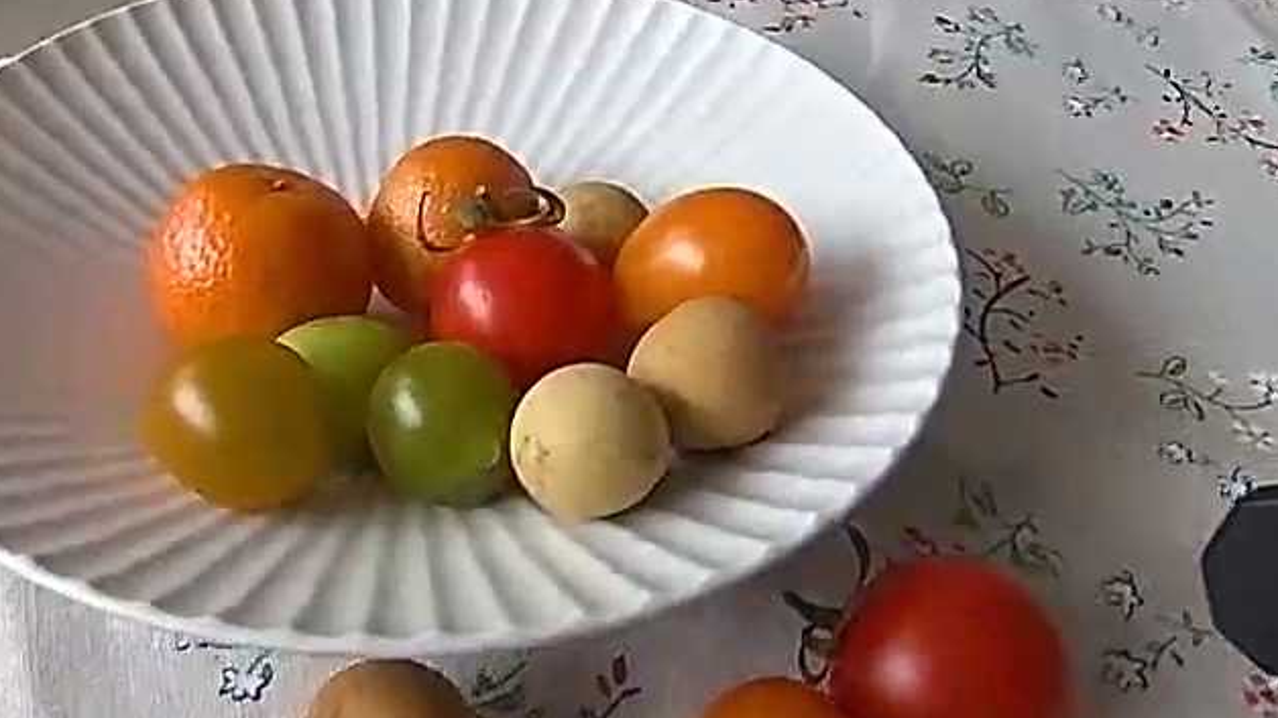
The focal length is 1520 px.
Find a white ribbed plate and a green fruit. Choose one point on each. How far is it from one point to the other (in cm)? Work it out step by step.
White ribbed plate: pixel (3, 348), depth ≈ 26.4 cm
Green fruit: pixel (444, 403), depth ≈ 24.3 cm
Gap across the image ≈ 8.3 cm
Depth gap = 26.4 - 24.3 = 2.1 cm
Total distance = √(gap across the image² + depth gap²) = √(8.3² + 2.1²) = 8.6 cm
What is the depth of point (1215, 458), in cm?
29.9
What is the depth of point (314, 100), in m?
0.33
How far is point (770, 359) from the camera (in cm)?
24.2
